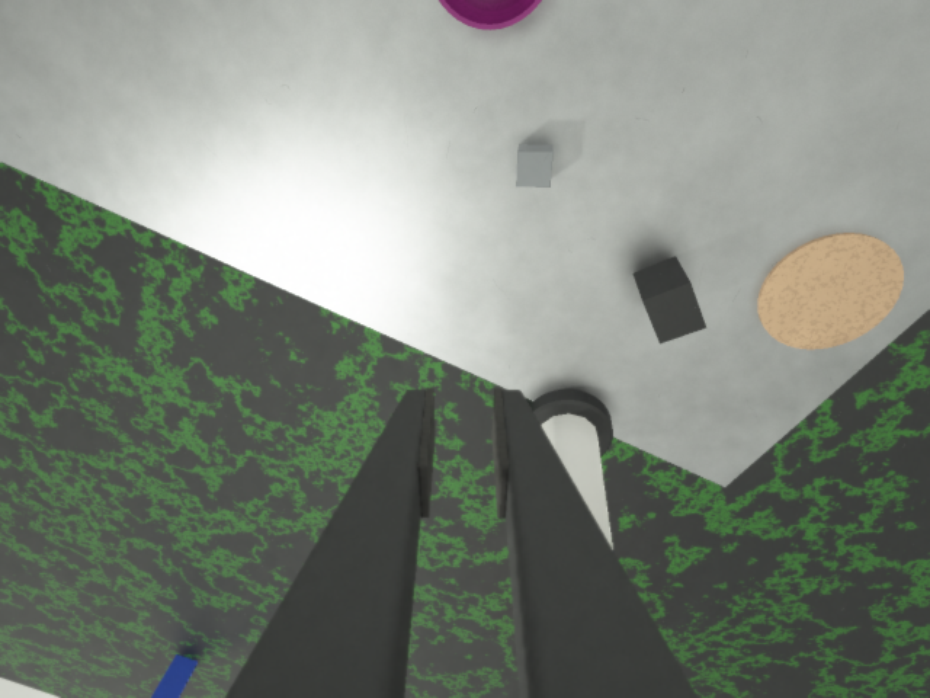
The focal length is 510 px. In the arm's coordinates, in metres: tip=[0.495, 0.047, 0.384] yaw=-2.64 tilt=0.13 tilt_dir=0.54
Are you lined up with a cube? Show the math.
Cube: at (534, 165)
Spot straight below the gripper: (516, 167)
Offset right in the picture ≈ 0.014 m
Offset up in the picture ≈ 0.008 m
Picture right, in the arm's axes = (cos(yaw), sin(yaw)) = (cos(-2.64), sin(-2.64)) = (-0.877, -0.481)
Picture up, in the arm's axes = (-sin(yaw), cos(yaw)) = (0.481, -0.877)
Move = offset right × picture right + offset up × picture up = 0.014 × (-0.877, -0.481) + 0.008 × (0.481, -0.877) = (-0.008, -0.014) m
Goal = tip + move = (0.495, 0.047) + (-0.008, -0.014) = (0.487, 0.033) m
Distance to move = √((-0.008)² + (-0.014)²) = 0.016 m
Lined up (within 0.02 m)? 0.016 < 0.02, so yes
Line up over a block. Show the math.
Block: at (669, 300)
Spot straight below the gripper: (516, 167)
Offset right in the picture ≈ 0.124 m
Offset up in the picture ≈ -0.080 m
Picture right, in the arm's axes = (cos(yaw), sin(yaw)) = (cos(-2.64), sin(-2.64)) = (-0.877, -0.481)
Picture up, in the arm's axes = (-sin(yaw), cos(yaw)) = (0.481, -0.877)
Move = offset right × picture right + offset up × picture up = 0.124 × (-0.877, -0.481) + (-0.080) × (0.481, -0.877) = (-0.147, 0.011) m
Goal = tip + move = (0.495, 0.047) + (-0.147, 0.011) = (0.348, 0.058) m
Distance to move = √((-0.147)² + 0.011²) = 0.147 m
Lined up to begin with (within 0.02 m)? 0.147 ≥ 0.02, so no
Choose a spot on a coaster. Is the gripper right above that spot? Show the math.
Coaster: at (830, 291)
Spot straight below the gripper: (516, 167)
Offset right in the picture ≈ 0.261 m
Offset up in the picture ≈ -0.086 m
Picture right, in the arm's axes = (cos(yaw), sin(yaw)) = (cos(-2.64), sin(-2.64)) = (-0.877, -0.481)
Picture up, in the arm's axes = (-sin(yaw), cos(yaw)) = (0.481, -0.877)
Move = offset right × picture right + offset up × picture up = 0.261 × (-0.877, -0.481) + (-0.086) × (0.481, -0.877) = (-0.270, -0.050) m
Goal = tip + move = (0.495, 0.047) + (-0.270, -0.050) = (0.225, -0.003) m
Distance to move = √((-0.270)² + (-0.050)²) = 0.275 m
Lined up (within 0.02 m)? 0.275 ≥ 0.02, so no
